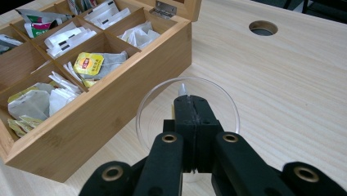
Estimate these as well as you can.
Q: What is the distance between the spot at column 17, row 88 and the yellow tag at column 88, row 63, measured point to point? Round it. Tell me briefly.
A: ~7 cm
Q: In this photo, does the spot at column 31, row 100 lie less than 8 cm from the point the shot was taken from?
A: No
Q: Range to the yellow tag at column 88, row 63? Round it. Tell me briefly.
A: Close to 21 cm.
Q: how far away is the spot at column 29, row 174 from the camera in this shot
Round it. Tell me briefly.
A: Depth: 20 cm.
